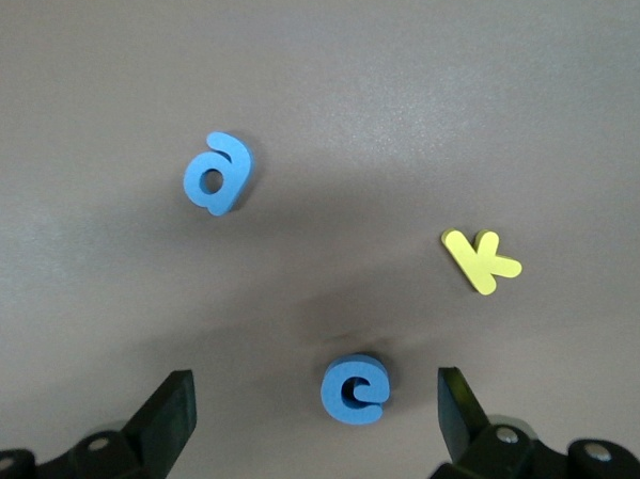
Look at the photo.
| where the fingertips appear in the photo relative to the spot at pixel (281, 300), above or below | Below. |
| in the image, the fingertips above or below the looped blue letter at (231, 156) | Below. |
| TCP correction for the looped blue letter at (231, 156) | Left 3.7 cm, up 8.7 cm. |
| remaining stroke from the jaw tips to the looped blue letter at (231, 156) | 2.1 cm. |
